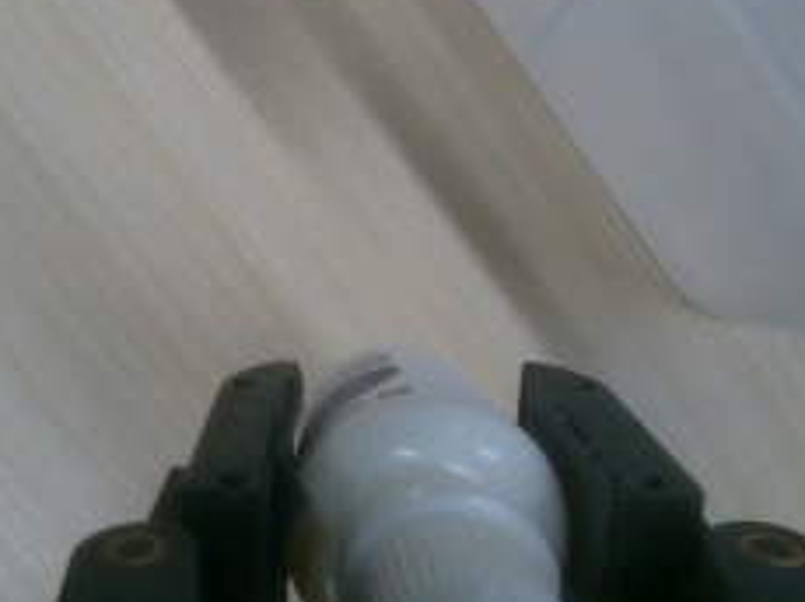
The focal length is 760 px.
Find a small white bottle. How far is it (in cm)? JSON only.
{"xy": [425, 544], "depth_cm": 7.2}
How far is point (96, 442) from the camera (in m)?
0.193
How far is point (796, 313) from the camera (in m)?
0.190
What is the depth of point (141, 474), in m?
0.195
